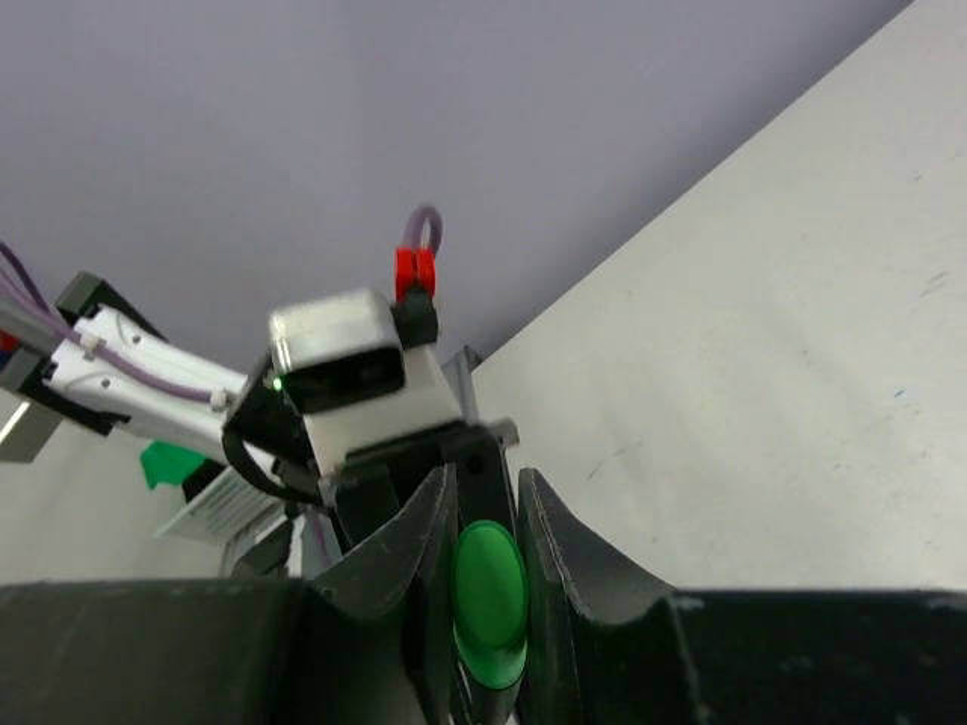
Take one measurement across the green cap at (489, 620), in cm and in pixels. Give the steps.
True span ≈ 2.8 cm
Endpoints: (489, 521), (489, 687)
Span in pixels = 687 − 521 = 166 px
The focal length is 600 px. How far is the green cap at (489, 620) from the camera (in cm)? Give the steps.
Depth = focal length × true span ÷ span in pixels = 600 × 2.8 ÷ 166 = 10.1 cm
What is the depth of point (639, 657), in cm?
3.2
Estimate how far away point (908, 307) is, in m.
0.43
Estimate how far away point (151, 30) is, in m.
0.54
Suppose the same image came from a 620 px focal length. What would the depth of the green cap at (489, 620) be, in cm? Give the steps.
Depth = focal length × true span ÷ span in pixels = 620 × 2.8 ÷ 166 = 10.5 cm
